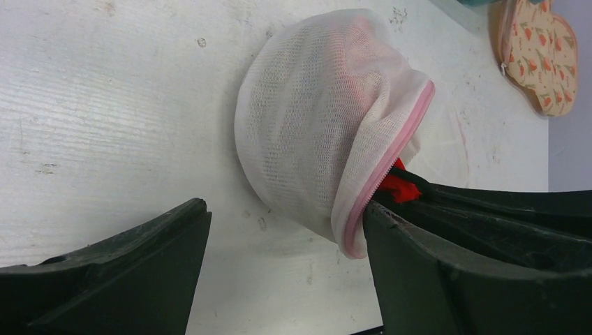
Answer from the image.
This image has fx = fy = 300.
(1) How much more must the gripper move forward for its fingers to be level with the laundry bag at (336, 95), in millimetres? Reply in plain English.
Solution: Depth-wise, along the approach, the laundry bag at (336, 95) lies in front of the fingers by 49 mm.
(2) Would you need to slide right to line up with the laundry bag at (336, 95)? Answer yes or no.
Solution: yes
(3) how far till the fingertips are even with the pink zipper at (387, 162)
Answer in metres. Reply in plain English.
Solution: Looking down the gripper's axis, the fingertips are behind the pink zipper at (387, 162) by 0.012 m.
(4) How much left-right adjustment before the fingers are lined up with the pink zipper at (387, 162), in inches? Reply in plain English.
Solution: The left-right offset of the pink zipper at (387, 162) with respect to the end effector is 1.9 in to the right.
